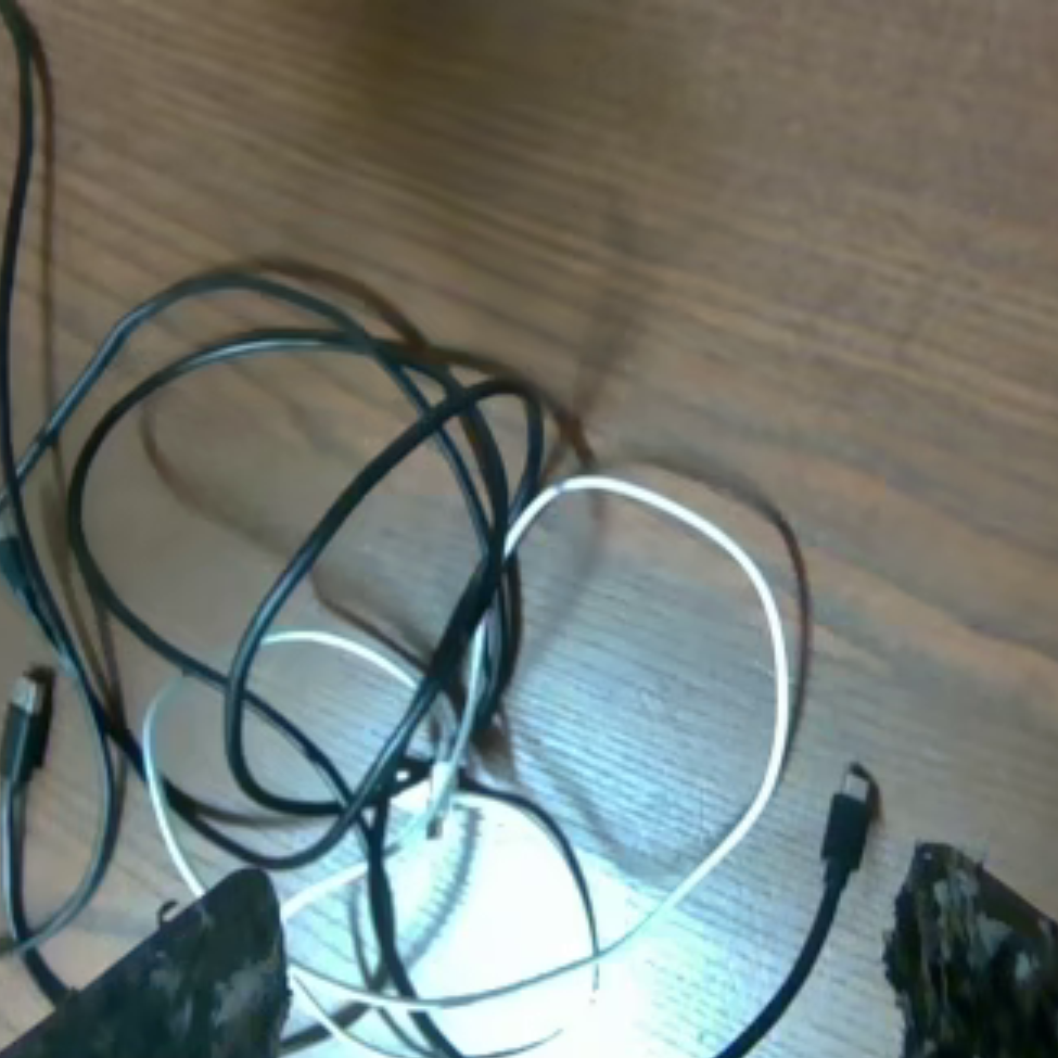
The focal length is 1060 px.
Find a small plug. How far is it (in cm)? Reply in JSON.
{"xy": [851, 815], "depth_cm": 30.9}
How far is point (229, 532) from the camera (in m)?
0.367
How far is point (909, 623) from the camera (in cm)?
30.3
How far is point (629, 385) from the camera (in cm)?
32.1
